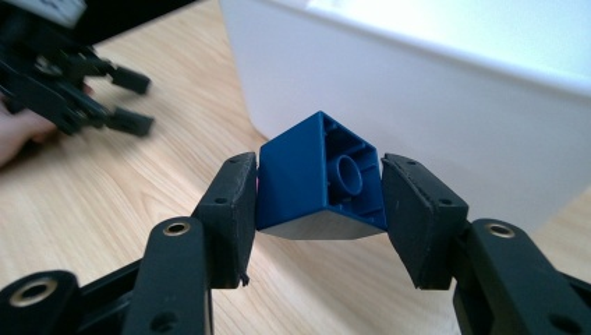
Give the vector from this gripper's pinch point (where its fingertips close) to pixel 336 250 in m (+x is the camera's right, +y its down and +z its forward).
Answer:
(0.022, 0.054, 0.109)

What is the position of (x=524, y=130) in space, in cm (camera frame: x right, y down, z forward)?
(8.8, -1.4, 11.5)

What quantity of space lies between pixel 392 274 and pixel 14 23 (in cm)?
34.4

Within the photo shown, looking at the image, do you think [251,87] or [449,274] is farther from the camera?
[251,87]

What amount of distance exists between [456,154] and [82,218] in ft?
0.942

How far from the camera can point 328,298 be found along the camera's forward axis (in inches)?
7.89

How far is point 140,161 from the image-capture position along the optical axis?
29.7 centimetres

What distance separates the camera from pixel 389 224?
9.8cm

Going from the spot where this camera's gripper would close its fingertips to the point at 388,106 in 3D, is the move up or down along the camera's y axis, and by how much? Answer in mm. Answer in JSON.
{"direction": "up", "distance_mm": 37}

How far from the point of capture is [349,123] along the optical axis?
18.3cm

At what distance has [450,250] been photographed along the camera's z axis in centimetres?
7.5

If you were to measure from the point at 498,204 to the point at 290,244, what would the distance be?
136mm

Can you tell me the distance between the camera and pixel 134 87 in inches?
14.26

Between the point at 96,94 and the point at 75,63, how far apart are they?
86 millimetres

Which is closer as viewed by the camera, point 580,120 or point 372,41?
point 580,120

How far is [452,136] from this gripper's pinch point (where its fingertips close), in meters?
0.071

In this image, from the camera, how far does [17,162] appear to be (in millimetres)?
310

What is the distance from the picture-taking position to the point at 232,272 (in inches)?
3.08

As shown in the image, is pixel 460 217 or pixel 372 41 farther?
pixel 372 41

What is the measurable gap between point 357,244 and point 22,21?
1.029 feet

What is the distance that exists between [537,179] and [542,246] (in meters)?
0.121

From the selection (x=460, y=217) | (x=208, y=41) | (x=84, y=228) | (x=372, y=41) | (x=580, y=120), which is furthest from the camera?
(x=208, y=41)

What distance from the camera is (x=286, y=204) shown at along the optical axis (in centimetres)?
9.3

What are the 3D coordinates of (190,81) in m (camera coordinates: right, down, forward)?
(-0.132, -0.108, 0.383)

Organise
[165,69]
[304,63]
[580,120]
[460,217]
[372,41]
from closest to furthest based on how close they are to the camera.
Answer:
1. [460,217]
2. [580,120]
3. [372,41]
4. [304,63]
5. [165,69]

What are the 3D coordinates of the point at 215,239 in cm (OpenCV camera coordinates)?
(-2.0, 1.8, 7.6)

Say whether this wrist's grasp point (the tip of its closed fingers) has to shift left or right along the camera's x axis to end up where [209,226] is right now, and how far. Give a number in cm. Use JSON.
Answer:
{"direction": "left", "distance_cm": 3.0}
